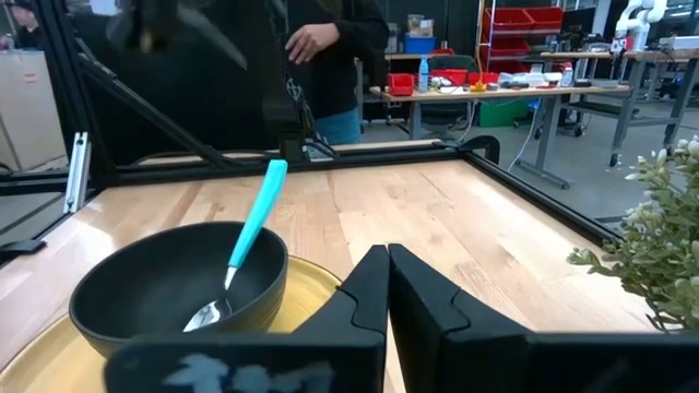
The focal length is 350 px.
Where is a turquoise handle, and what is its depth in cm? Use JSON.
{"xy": [273, 183], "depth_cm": 32.9}
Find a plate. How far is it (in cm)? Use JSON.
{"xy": [57, 366], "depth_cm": 27.3}
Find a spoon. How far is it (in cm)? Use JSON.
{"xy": [214, 307], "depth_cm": 30.3}
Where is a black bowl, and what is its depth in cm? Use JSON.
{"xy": [139, 295], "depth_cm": 29.3}
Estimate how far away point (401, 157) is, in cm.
74.8
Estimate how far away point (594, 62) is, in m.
3.424
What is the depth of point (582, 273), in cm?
38.6
